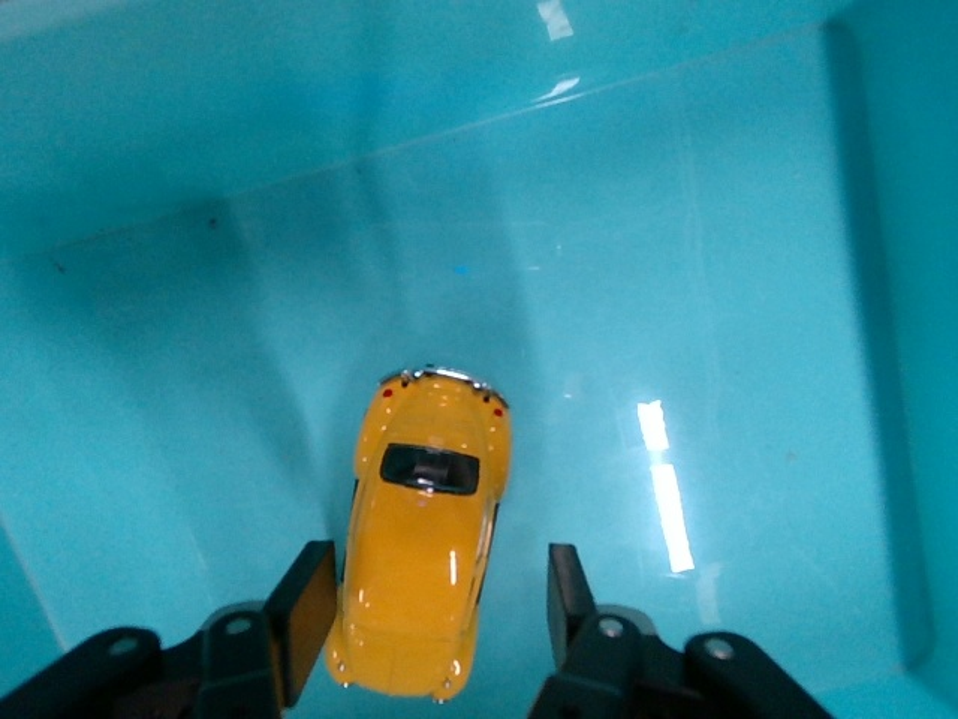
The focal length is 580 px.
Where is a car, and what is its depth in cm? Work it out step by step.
Location: (418, 532)
Opposite edges: (351, 522), (490, 543)
Size in the image = sqrt((490 - 351)^2 + (543 - 522)^2) = 141 px
Physical size ≈ 3.8 cm
Depth = focal length * physical size / size in the image = 580 * 3.8 / 141 = 15.6 cm
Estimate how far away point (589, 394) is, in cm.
18.3
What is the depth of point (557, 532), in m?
0.193
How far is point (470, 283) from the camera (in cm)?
17.6
